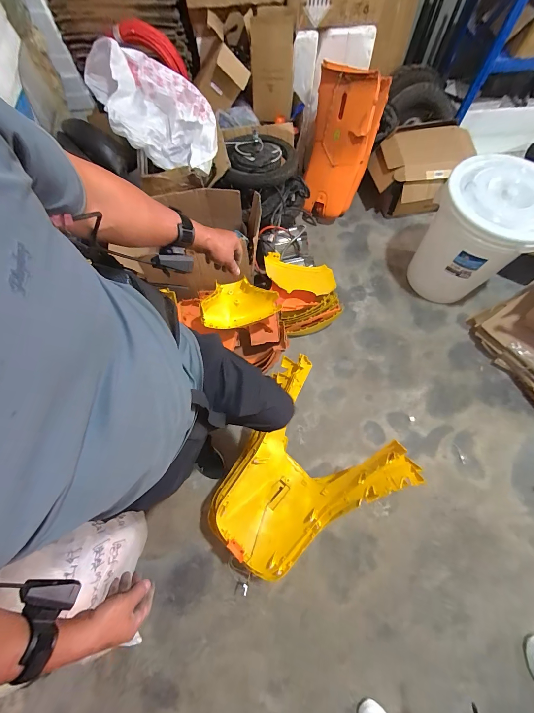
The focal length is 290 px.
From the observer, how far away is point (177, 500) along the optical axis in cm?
119.2

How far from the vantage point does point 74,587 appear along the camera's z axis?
415mm

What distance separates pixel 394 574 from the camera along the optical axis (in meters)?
1.05

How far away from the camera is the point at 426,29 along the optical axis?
5.239ft

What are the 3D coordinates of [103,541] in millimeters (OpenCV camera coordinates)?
(-507, 571, 889)

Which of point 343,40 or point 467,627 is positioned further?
point 343,40

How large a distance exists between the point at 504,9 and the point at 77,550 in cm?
293.2

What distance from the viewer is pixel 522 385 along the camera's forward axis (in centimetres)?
131.0

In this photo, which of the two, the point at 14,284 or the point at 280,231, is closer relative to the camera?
the point at 14,284

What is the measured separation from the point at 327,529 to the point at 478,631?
1.963 feet

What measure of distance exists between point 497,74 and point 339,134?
3.204 ft

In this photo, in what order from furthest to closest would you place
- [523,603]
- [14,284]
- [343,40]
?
[343,40] → [523,603] → [14,284]

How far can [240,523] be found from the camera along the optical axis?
99.0 cm

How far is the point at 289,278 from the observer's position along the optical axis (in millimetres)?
1312

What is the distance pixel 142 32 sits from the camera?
3.821 ft

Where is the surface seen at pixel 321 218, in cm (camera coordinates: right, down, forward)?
(32.6, -82.8, 172.0)

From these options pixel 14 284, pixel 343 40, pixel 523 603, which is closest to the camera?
pixel 14 284

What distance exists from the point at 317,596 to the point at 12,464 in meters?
1.24

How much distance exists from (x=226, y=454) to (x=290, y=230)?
109.3cm

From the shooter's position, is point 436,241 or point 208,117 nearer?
point 208,117

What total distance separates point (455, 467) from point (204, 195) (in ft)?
5.24

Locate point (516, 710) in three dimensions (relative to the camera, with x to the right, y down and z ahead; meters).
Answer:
(0.775, 1.100, 0.892)

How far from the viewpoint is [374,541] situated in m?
1.12
